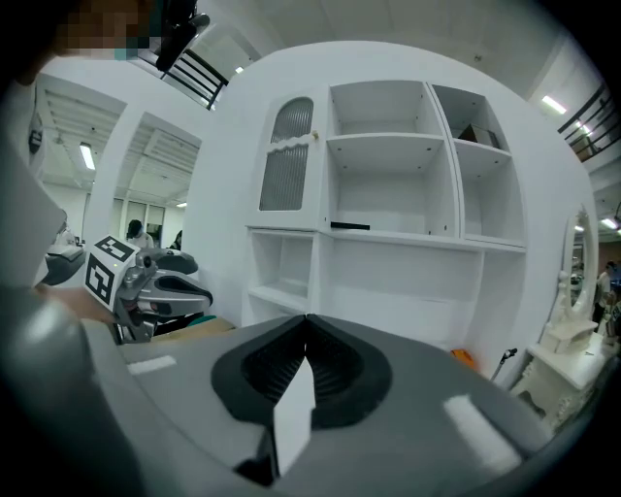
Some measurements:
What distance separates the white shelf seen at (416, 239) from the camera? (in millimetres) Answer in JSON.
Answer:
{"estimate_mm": 362}
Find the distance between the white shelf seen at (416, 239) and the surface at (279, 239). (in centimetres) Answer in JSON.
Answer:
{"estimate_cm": 59.8}
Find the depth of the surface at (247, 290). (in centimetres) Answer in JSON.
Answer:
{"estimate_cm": 58.3}
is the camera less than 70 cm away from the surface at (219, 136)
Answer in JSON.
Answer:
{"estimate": false}
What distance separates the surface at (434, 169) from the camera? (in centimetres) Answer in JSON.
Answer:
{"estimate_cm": 43.2}
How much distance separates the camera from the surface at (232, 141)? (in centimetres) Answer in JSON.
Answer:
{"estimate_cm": 107.6}
